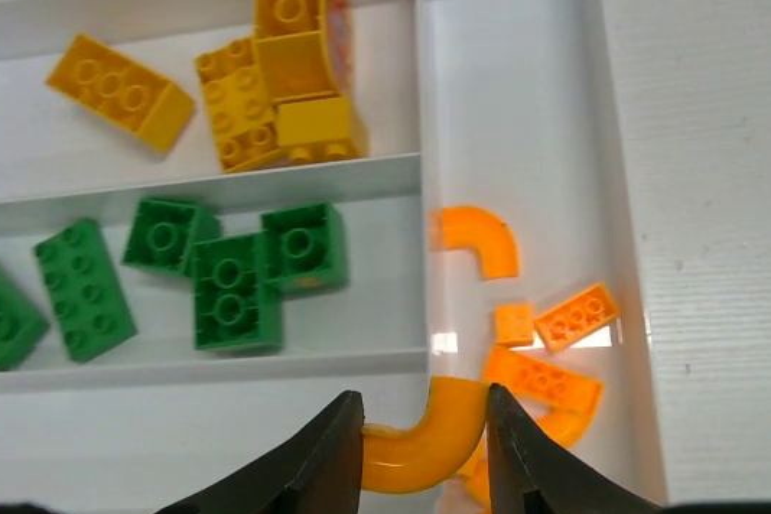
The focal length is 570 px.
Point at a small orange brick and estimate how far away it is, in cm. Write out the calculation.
Position in the image: (511, 316)
Edges: (512, 303), (515, 345)
Size in the image = sqrt((515 - 512)^2 + (345 - 303)^2) = 42 px
True size ≈ 1.7 cm
Distance = focal length * true size / size in the image = 570 * 1.7 / 42 = 23.1 cm
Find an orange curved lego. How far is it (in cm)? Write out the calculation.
Position in the image: (467, 225)
Edges: (475, 207), (481, 269)
Size in the image = sqrt((481 - 475)^2 + (269 - 207)^2) = 62 px
True size ≈ 2.7 cm
Distance = focal length * true size / size in the image = 570 * 2.7 / 62 = 24.8 cm
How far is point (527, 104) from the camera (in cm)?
26.1
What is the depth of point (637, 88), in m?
0.258
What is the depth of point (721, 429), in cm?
22.9
